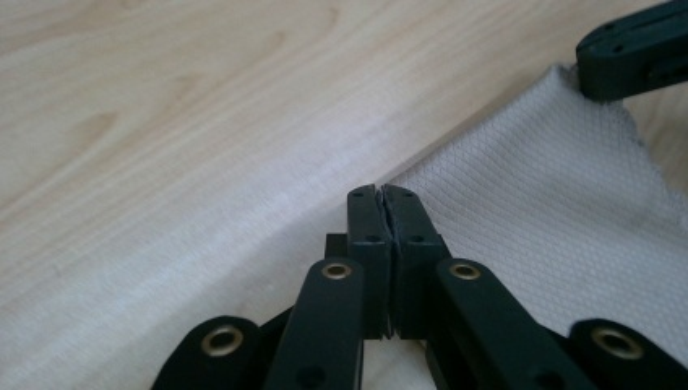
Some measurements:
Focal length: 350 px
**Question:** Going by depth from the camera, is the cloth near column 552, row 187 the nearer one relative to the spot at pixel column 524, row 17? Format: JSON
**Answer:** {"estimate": true}

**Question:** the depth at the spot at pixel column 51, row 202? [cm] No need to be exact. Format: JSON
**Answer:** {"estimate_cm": 12}

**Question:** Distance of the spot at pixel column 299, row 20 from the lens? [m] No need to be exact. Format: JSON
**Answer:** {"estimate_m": 0.17}

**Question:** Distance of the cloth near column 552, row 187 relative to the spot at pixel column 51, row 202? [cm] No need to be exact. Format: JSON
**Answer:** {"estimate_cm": 18}

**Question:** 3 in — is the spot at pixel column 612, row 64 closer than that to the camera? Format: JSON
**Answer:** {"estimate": false}

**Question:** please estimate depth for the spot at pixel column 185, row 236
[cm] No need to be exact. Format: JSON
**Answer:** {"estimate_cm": 12}

